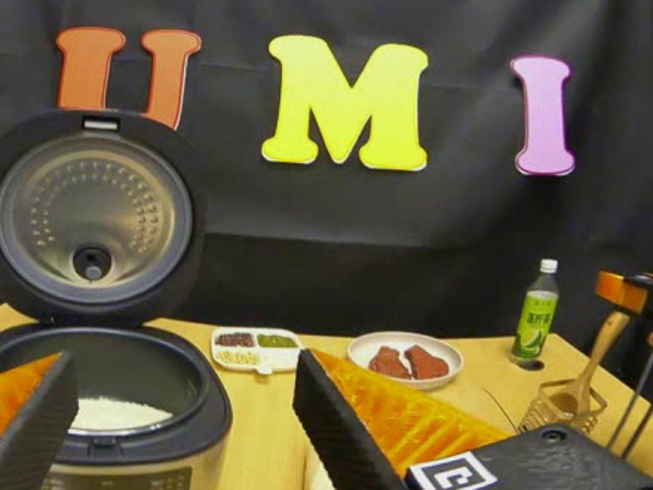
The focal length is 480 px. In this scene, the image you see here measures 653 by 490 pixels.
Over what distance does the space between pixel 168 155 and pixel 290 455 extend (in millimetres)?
399

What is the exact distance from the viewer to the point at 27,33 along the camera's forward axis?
0.751m

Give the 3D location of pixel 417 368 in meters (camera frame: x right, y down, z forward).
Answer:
(0.156, 0.231, 0.745)

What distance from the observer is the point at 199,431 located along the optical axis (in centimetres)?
33.1

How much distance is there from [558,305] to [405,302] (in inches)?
14.08

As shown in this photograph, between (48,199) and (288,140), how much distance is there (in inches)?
22.50

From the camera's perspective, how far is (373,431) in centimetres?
11.4

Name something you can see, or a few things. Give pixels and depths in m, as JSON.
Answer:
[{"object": "rice cooker", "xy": [119, 447], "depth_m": 0.290}, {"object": "green bottle", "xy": [535, 311], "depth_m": 0.769}, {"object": "small divided dish", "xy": [254, 345], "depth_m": 0.791}]

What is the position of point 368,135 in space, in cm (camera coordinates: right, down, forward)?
(9.0, -24.2, 92.6)

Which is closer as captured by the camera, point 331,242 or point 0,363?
point 0,363

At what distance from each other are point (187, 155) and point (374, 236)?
0.596m

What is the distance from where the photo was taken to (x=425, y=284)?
101.5 centimetres

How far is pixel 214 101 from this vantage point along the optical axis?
0.863 metres

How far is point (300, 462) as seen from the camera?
487 mm

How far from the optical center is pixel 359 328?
1.010 m

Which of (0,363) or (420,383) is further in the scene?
(420,383)

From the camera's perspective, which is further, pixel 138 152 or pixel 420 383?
pixel 420 383

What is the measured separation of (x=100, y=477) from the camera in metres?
0.274
